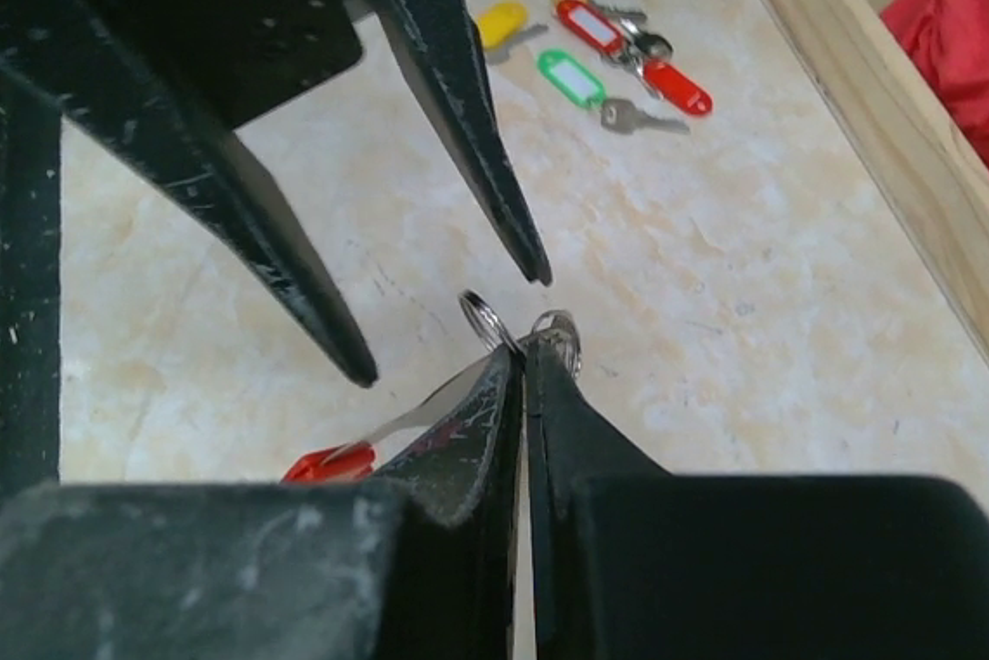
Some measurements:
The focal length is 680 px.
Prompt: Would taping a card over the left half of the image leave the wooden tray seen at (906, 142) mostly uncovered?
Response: yes

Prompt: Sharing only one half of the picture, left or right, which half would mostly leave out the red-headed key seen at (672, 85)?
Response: left

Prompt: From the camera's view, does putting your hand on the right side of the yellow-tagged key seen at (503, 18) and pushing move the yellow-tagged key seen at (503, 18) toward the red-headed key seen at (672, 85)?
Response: no

